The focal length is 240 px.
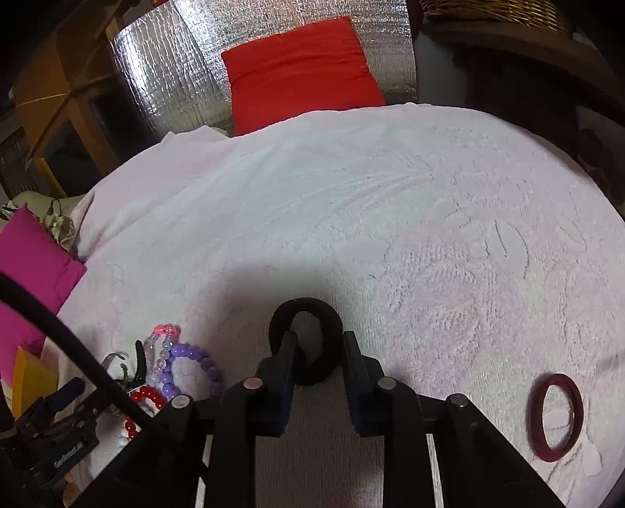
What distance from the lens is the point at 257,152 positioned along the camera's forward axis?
34.4 cm

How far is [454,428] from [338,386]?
0.242 ft

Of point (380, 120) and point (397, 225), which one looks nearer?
point (397, 225)

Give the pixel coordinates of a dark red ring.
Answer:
(555, 416)

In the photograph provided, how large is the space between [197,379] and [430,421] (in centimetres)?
14.1

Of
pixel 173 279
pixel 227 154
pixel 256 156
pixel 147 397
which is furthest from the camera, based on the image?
pixel 227 154

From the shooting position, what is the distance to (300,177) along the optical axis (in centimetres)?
25.2

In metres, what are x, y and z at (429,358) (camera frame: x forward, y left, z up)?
(0.114, -0.061, -0.045)

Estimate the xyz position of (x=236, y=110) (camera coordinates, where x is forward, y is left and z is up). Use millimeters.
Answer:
(505, 213, 440)

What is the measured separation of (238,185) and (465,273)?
269 mm

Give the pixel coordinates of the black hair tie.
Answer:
(307, 336)

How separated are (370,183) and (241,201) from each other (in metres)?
0.140

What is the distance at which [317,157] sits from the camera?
277 millimetres

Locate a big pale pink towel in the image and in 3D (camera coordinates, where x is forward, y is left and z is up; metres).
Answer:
[351,218], at (0.189, -0.029, 0.046)

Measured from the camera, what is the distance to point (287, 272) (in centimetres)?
17.1

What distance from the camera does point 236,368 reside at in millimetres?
136

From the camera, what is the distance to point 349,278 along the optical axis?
0.513 ft

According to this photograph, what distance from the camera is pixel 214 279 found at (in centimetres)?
18.5

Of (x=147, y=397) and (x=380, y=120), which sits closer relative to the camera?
(x=147, y=397)

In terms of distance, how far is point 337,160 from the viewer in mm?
261
